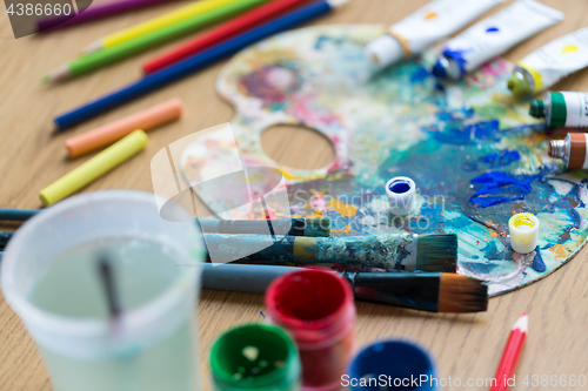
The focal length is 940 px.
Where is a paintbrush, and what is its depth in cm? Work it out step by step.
Pixel: (367, 287)
Opposite edges: (202, 272), (487, 296)
Size in pixels = √((487 − 202)² + (296 − 272)²) = 286 px
Real size ≈ 13.4 cm
Depth = focal length × real size ÷ size in pixels = 940 × 13.4 ÷ 286 = 44.0 cm
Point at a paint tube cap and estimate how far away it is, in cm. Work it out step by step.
Pixel: (523, 233)
Opposite edges: (523, 213), (523, 253)
Size in pixels = 253 − 213 = 40 px
Real size ≈ 2.0 cm
Depth = focal length × real size ÷ size in pixels = 940 × 2.0 ÷ 40 = 47.0 cm
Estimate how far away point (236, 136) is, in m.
0.566
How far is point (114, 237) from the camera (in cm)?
38.7
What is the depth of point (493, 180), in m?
0.518
